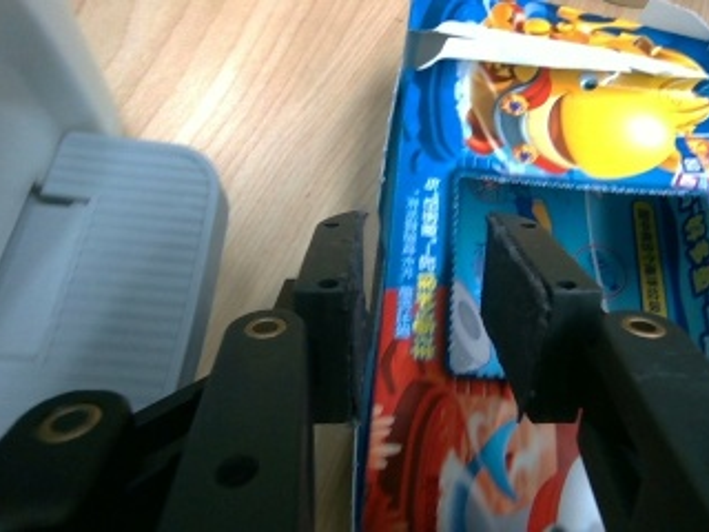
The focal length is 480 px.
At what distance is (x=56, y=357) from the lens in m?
0.098

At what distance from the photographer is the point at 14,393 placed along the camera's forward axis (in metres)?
0.095

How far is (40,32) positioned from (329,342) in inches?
3.01

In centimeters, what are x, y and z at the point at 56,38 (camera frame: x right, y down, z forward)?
(-5.6, -4.3, 9.5)

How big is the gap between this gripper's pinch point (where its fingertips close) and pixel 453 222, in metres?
0.013

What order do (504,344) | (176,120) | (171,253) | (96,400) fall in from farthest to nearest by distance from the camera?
(176,120)
(171,253)
(504,344)
(96,400)

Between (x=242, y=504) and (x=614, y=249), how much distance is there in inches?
5.32

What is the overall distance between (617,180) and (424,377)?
6.9 cm

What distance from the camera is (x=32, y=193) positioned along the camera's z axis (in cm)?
10.7

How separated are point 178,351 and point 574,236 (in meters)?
0.118

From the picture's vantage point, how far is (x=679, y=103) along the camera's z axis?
0.121 metres

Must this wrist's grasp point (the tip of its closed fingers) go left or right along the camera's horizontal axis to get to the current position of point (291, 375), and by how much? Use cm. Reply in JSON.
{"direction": "left", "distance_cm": 2.7}

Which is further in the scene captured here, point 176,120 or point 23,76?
point 176,120

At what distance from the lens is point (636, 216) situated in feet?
0.468

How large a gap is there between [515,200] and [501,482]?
0.085 metres

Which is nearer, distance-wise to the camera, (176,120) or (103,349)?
(103,349)

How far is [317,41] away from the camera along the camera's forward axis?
17.1cm

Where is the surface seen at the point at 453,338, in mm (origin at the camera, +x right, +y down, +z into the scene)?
(20, 15, 97)

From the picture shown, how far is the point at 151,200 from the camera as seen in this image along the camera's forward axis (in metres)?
0.112

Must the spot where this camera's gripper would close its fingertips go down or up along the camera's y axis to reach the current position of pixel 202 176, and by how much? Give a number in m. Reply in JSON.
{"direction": "up", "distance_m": 0.023}

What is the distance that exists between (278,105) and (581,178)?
0.319ft

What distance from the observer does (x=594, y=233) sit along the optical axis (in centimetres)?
14.6

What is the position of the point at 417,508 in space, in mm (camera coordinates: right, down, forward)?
(12, 47, 92)

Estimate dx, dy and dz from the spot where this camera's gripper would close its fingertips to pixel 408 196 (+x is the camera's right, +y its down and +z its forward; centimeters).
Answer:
(-0.6, -1.9, 0.4)

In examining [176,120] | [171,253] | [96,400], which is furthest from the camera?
[176,120]

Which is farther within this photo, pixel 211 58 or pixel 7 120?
pixel 211 58

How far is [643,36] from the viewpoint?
0.126 meters
